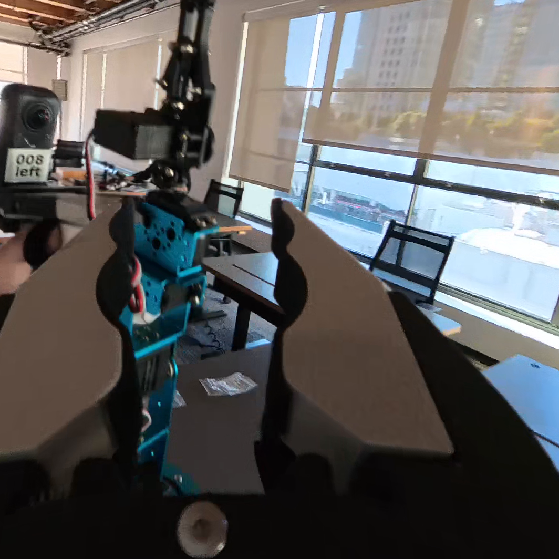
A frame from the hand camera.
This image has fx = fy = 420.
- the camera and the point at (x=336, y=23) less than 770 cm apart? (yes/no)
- Yes.
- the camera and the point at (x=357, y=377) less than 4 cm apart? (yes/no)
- No.
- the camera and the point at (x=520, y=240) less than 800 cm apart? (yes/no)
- Yes.
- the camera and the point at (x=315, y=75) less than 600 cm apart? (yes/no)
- Yes.
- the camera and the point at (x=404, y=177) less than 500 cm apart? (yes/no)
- Yes.
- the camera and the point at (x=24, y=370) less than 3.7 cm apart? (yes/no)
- No.
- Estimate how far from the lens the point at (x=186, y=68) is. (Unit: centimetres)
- 22 cm.
